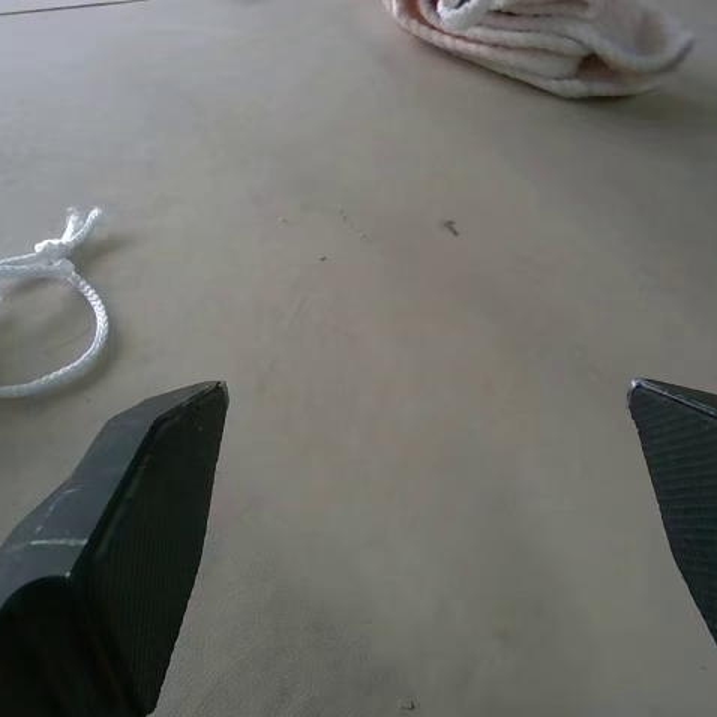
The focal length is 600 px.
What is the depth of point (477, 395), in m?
0.155
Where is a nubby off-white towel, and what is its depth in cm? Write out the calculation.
Pixel: (573, 48)
Edge pixels: (443, 48), (690, 48)
Size in pixels = 690 − 443 = 247 px
Actual size ≈ 13.1 cm
Depth = focal length × actual size / size in pixels = 600 × 13.1 / 247 = 31.8 cm
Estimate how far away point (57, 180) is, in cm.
18.0
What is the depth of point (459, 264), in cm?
18.9
